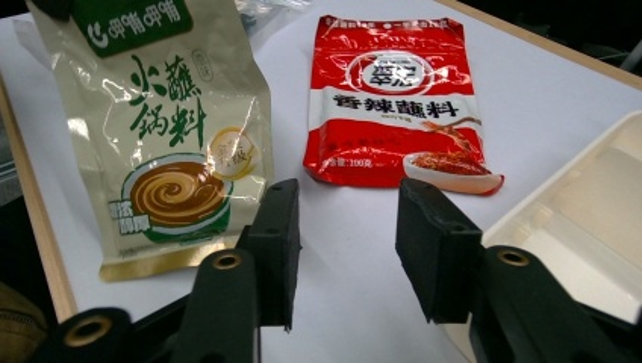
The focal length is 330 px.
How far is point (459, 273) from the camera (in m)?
0.073
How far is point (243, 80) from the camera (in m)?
0.180
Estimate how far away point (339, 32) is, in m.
0.351
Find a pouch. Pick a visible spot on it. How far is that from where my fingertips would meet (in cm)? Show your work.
Where the fingertips would meet: at (346, 200), depth ≈ 11.2 cm
Pouch: at (167, 136), depth ≈ 18.2 cm
Ahead = object depth - fingertip depth = 18.2 - 11.2 = 7.0 cm
Right of the fingertips ≈ -9.4 cm
Down from the fingertips ≈ -3.1 cm
Total distance = √(ahead² + right² + down²) = √(7.0² + (-9.4)² + (-3.1)²) = 12.1 cm
